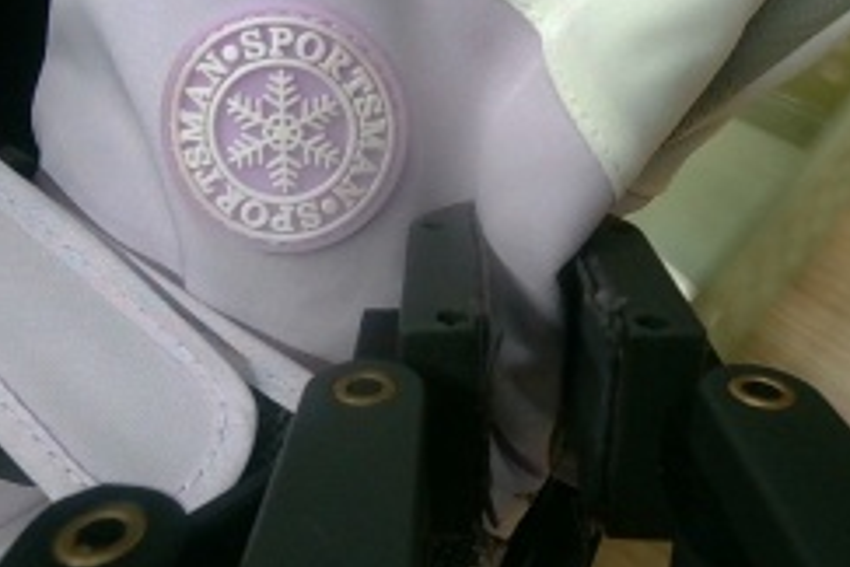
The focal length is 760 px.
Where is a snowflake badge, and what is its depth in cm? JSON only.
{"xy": [281, 110], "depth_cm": 9.2}
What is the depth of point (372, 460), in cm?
6.1
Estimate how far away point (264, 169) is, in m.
0.094
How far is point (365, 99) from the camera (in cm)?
9.3
